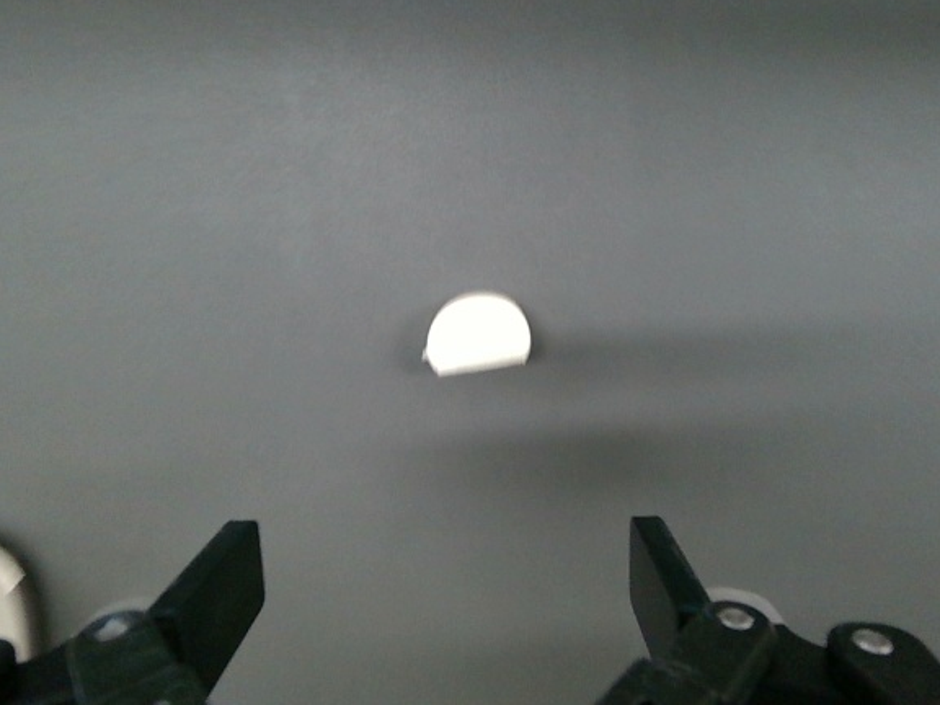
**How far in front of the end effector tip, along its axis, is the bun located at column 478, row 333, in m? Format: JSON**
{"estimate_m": 0.222}

